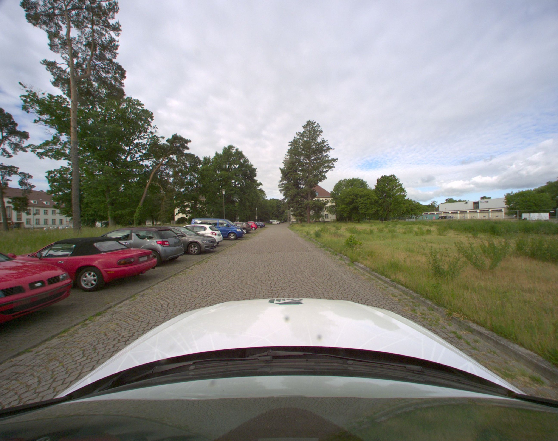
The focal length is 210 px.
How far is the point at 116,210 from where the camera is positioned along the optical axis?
129 feet

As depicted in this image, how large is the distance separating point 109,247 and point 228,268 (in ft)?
11.0

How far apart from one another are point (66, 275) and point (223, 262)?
471 centimetres

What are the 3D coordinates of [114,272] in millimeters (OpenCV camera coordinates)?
(-4092, 1268, 5073)

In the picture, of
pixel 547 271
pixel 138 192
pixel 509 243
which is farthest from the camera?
pixel 138 192

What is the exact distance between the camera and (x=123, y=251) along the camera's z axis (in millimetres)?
5647

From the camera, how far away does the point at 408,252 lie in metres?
8.56

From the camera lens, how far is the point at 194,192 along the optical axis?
185 feet

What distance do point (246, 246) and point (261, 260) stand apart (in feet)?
17.6

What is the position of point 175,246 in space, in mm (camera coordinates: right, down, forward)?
(-4256, 1075, 8245)

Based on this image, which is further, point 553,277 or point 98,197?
point 98,197

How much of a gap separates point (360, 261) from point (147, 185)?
146 feet

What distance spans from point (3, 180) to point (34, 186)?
362 centimetres

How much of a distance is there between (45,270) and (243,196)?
6381 cm

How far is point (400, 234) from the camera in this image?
17.1 m

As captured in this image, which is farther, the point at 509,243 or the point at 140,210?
the point at 140,210

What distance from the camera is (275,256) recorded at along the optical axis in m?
8.95

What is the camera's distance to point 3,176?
119 feet

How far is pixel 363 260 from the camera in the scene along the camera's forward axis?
23.3ft

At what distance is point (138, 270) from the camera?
5464mm

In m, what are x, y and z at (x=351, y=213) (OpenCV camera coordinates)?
(21.38, -1.70, 65.07)

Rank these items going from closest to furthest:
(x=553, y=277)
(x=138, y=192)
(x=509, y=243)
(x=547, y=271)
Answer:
(x=553, y=277)
(x=547, y=271)
(x=509, y=243)
(x=138, y=192)

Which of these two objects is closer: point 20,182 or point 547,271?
point 547,271
